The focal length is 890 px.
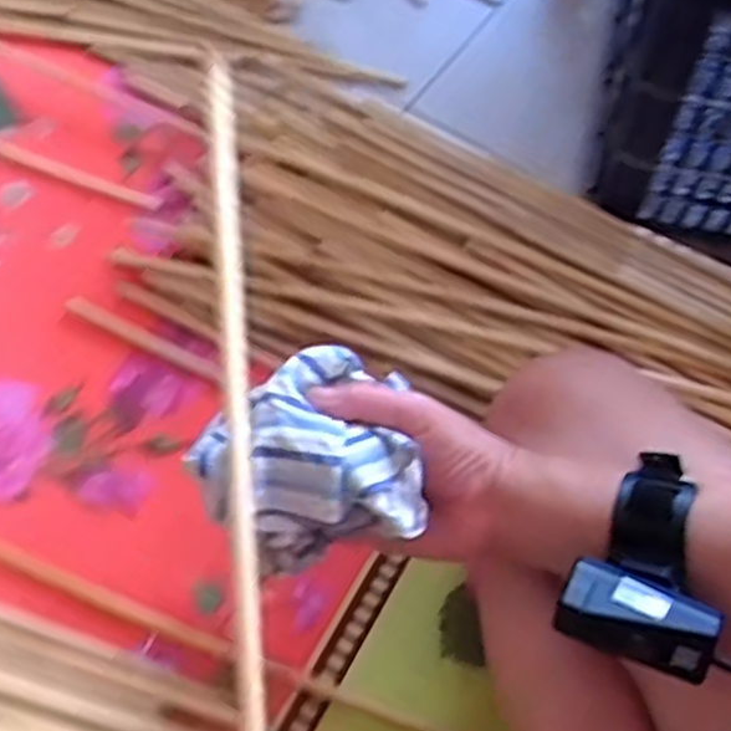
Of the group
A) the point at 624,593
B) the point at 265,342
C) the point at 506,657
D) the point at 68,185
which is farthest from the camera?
the point at 68,185

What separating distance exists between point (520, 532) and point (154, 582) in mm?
261

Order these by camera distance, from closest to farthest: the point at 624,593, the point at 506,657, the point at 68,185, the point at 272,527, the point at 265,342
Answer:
the point at 624,593 → the point at 272,527 → the point at 506,657 → the point at 265,342 → the point at 68,185

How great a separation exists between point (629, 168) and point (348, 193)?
8.40 inches

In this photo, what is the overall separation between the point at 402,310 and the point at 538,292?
99 mm

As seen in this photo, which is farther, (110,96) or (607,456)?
(110,96)

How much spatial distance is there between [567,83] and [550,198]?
149 millimetres

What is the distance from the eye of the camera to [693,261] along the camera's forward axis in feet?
2.139

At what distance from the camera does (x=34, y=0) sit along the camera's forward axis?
816 mm

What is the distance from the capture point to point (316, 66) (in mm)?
769

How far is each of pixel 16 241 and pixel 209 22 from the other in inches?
10.01

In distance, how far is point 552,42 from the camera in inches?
30.19

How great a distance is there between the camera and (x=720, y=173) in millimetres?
595

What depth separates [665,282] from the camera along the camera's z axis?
0.637 meters

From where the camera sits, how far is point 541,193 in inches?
26.92

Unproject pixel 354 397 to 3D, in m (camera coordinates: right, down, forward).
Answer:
(-0.003, 0.014, 0.461)

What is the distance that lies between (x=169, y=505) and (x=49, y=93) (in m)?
0.373

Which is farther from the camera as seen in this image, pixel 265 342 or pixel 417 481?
pixel 265 342

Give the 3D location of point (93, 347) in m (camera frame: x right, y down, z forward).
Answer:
(-0.192, -0.016, 0.676)

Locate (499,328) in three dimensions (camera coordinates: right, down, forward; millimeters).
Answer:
(96, -27, 627)

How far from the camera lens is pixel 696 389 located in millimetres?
594

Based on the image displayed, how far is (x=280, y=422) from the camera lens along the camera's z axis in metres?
0.442

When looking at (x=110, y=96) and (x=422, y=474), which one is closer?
(x=422, y=474)
